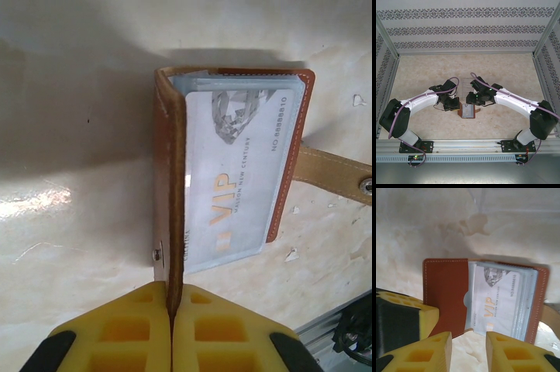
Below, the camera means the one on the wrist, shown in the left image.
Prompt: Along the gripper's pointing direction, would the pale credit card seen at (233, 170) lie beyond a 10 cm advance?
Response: nope

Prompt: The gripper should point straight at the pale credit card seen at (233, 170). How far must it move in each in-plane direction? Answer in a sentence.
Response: The end effector points straight at the pale credit card seen at (233, 170) after shifting 2.8 cm to the right and 1.8 cm up.

